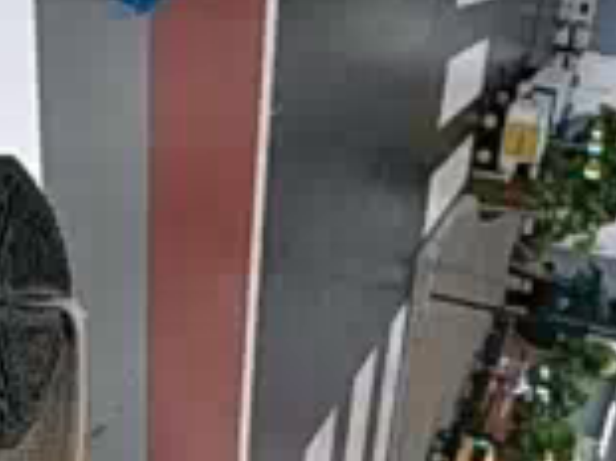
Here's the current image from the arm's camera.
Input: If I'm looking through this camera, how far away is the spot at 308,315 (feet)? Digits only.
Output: 14.7
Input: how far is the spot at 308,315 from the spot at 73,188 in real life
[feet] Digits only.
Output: 7.8
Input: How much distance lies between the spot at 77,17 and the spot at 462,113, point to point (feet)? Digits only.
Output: 19.7
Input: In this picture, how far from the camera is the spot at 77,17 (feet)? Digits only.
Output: 7.0
